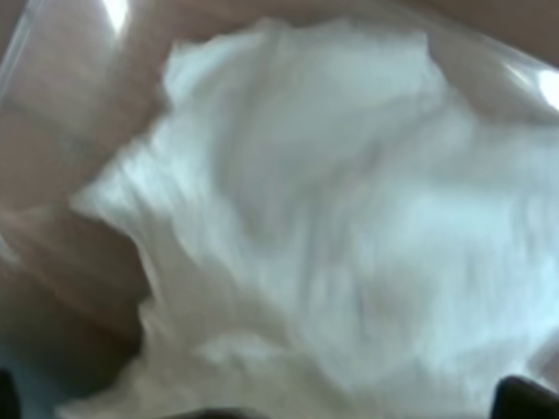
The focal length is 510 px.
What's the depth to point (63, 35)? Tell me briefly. Around 7.6 inches.
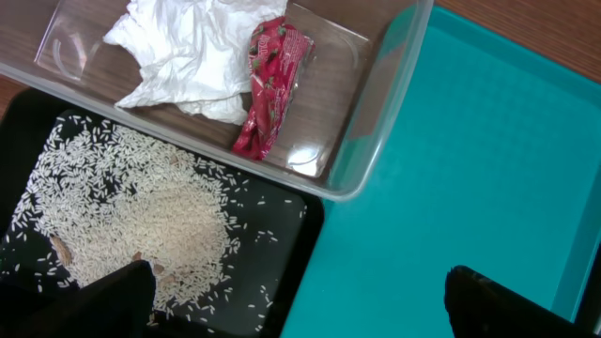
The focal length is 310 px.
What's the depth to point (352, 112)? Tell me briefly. Around 12.3 inches.
